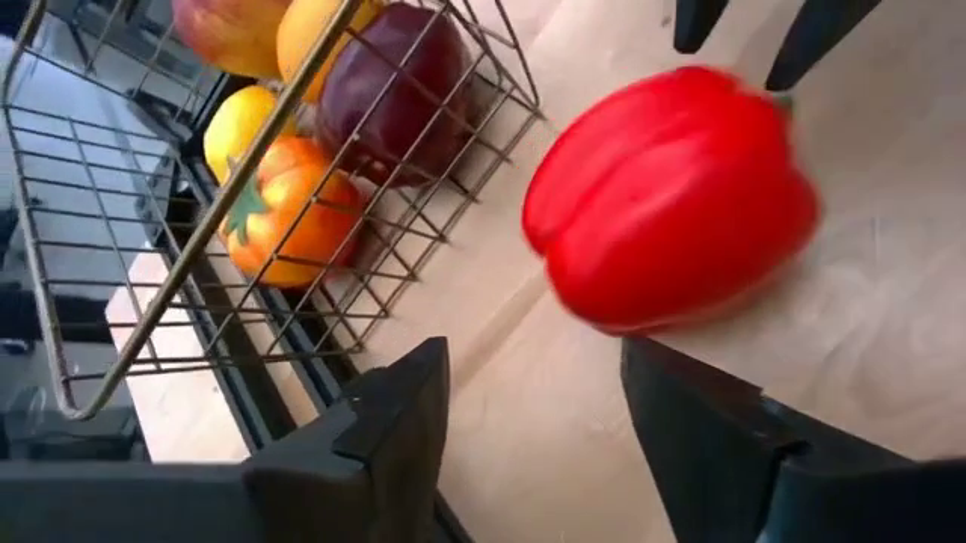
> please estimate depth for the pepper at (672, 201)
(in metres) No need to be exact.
Maybe 0.13 metres.
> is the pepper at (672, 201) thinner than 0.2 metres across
Yep
